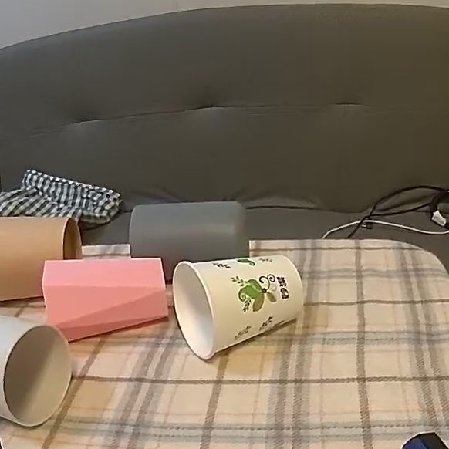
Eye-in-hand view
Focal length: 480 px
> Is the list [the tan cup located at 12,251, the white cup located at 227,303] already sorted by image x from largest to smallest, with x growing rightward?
No.
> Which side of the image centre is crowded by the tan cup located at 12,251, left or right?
Left.
